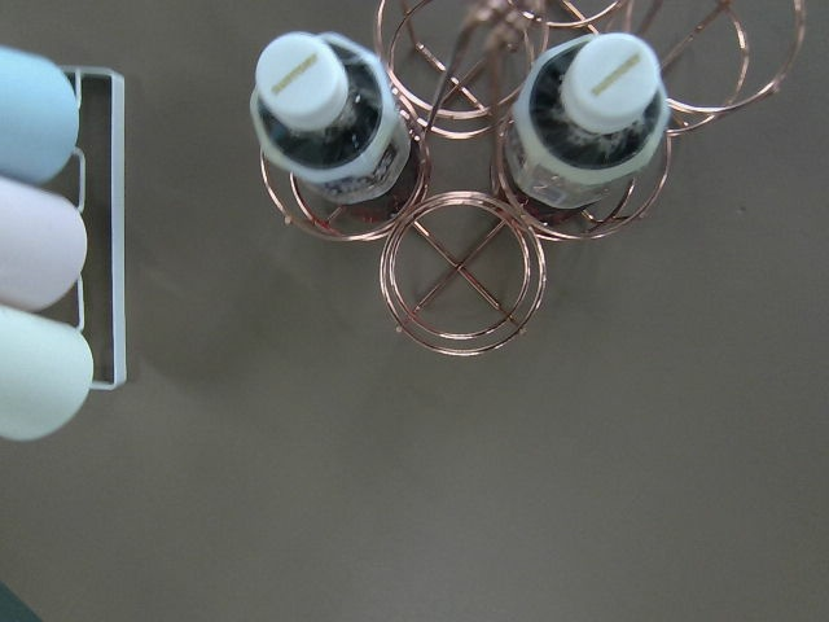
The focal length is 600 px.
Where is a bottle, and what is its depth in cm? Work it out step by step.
Position in the image: (329, 126)
Edges: (261, 143), (390, 92)
Span in the image = √((390 - 261)² + (143 - 92)²) = 139 px
Actual span ≈ 6.4 cm
Distance = focal length × actual span / span in the image = 600 × 6.4 / 139 = 27.6 cm
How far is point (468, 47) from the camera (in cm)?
41.9
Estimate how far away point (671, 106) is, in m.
0.416
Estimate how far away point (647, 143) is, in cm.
27.2
